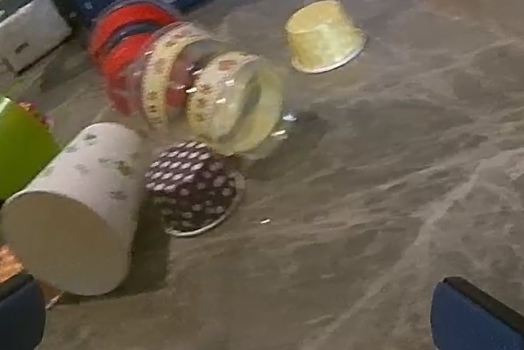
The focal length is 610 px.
The distance between the lens and the green cup at (x=3, y=146) is 37.3 cm.
Measured across, the white paper cup at (x=72, y=224) comes to 6.3 cm.
